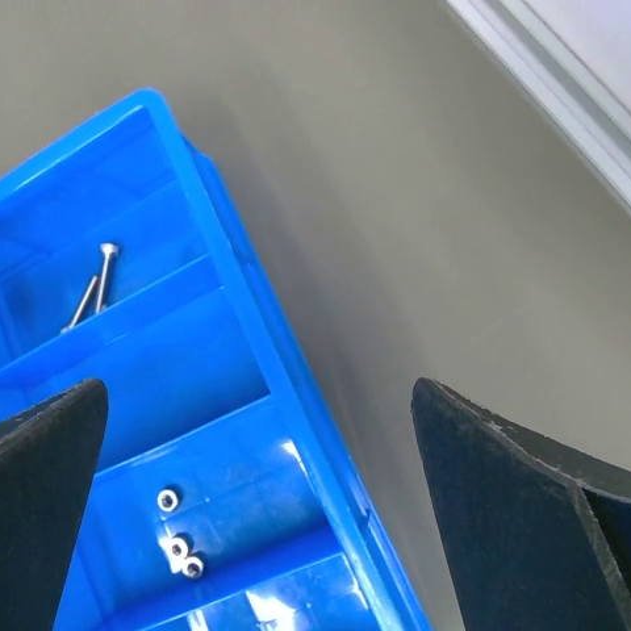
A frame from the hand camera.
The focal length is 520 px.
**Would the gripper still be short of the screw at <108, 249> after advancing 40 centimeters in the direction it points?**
nope

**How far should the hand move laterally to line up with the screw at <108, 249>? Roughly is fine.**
11 centimeters to the left

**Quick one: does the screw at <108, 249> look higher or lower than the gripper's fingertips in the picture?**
higher

